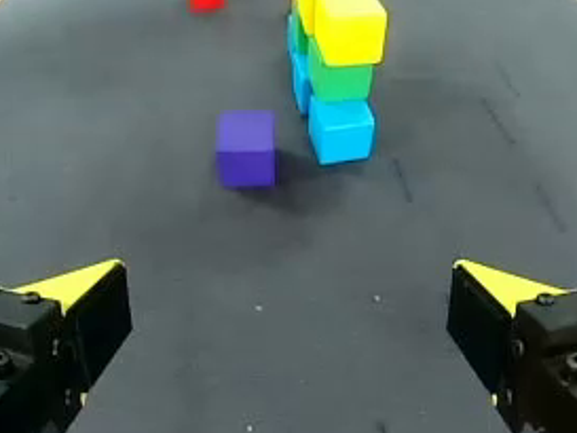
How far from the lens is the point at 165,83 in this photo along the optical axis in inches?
11.97

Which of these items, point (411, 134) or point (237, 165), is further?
point (411, 134)

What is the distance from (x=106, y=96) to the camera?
0.972 feet

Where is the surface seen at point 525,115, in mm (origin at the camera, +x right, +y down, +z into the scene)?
(168, -65, 279)

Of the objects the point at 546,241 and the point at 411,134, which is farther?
the point at 411,134

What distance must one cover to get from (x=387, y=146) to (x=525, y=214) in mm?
93

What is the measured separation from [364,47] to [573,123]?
18.2cm

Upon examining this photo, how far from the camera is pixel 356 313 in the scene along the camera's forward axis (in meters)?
0.204

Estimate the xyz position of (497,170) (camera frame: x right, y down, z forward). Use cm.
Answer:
(12.7, -2.4, 25.1)

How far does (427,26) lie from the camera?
0.346m

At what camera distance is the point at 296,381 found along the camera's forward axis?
186mm

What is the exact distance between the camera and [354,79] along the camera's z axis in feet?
0.749

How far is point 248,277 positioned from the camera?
0.215 metres

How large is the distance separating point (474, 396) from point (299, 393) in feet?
0.248

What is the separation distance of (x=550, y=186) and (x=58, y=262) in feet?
0.937

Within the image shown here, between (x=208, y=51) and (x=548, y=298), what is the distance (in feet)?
1.024

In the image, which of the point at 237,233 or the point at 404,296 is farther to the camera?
the point at 237,233

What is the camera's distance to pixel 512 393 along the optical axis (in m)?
0.074

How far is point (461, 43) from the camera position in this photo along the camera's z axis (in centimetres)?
33.0

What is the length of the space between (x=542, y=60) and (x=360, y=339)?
11.22 inches

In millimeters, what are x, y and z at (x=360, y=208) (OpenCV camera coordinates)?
(38, -4, 239)

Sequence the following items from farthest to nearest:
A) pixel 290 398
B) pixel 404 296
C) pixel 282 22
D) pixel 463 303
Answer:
pixel 282 22, pixel 404 296, pixel 290 398, pixel 463 303

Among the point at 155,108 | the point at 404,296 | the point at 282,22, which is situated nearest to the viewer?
the point at 404,296
